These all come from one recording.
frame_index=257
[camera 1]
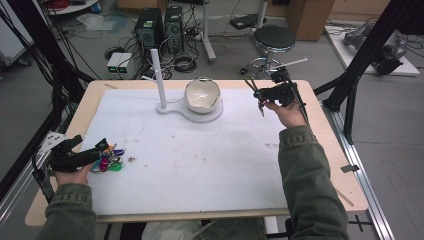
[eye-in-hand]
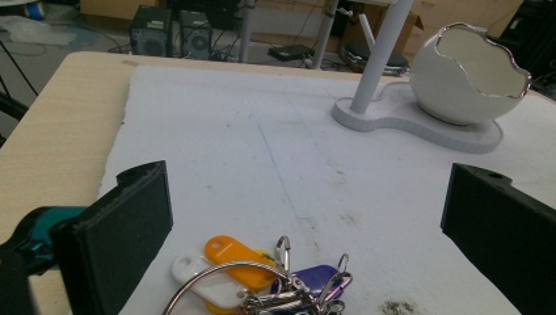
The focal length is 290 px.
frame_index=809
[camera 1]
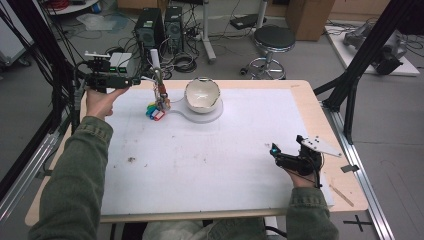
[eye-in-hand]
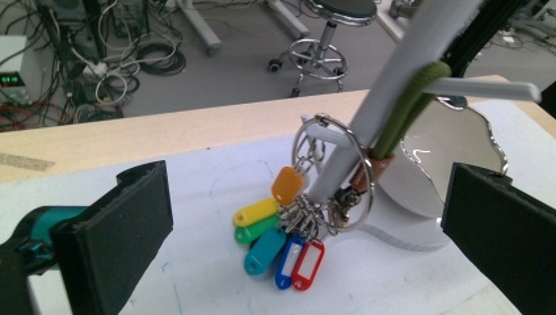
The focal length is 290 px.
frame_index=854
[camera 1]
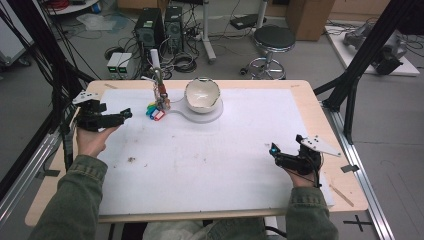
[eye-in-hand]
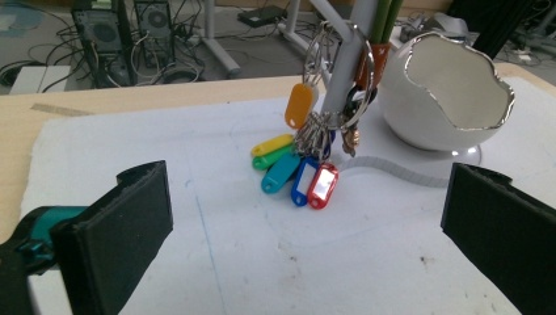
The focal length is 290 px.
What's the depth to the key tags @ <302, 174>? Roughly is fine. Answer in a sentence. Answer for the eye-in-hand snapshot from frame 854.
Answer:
The photo places the key tags @ <302, 174> at a depth of 11 inches.
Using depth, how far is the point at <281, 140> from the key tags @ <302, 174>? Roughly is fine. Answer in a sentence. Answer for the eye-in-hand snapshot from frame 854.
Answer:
Measured point to point, the point at <281, 140> and the key tags @ <302, 174> are 2 inches apart.
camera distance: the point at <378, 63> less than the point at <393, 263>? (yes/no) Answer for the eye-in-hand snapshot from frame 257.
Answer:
No
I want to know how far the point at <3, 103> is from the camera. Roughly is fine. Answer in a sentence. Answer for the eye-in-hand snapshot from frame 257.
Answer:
The point at <3, 103> lies at roughly 33 inches from the camera.
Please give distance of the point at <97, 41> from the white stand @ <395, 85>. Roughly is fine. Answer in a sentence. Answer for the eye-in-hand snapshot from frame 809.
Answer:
The real-world distance between the point at <97, 41> and the white stand @ <395, 85> is approximately 58 inches.
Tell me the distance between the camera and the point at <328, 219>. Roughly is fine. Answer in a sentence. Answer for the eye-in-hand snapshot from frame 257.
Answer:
The estimated depth of the point at <328, 219> from the camera is 9 inches.
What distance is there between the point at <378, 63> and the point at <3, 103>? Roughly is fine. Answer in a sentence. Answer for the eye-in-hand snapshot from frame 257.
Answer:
From the point at <378, 63> to the point at <3, 103> it is 42 inches.
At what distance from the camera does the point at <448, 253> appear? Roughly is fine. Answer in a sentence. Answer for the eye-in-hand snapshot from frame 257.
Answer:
Relative to the camera, the point at <448, 253> sits at a depth of 9 inches.
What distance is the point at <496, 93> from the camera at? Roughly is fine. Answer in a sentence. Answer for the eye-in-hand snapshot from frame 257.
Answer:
The photo places the point at <496, 93> at a depth of 15 inches.
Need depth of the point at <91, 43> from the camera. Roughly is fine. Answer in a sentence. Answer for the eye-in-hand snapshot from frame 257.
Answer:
The point at <91, 43> appears at a camera distance of 77 inches.
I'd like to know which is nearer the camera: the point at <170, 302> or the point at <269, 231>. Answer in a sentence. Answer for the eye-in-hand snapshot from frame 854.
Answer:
Of the point at <269, 231> and the point at <170, 302>, the one nearer the lens is the point at <170, 302>.
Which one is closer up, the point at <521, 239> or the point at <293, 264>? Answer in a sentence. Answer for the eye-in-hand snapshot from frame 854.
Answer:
Of the two, the point at <521, 239> and the point at <293, 264>, the one nearest the camera is the point at <521, 239>.
